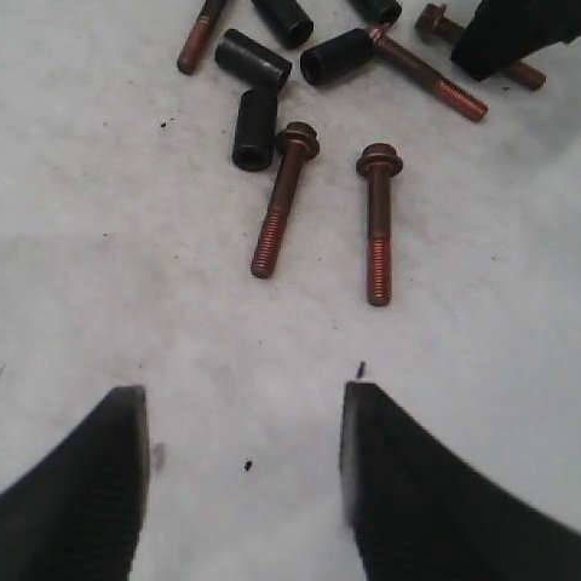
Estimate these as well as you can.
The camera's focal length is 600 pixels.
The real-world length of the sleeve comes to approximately 1.5 inches.
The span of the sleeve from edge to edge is 0.7 inches.
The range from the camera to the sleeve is 10.1 inches.
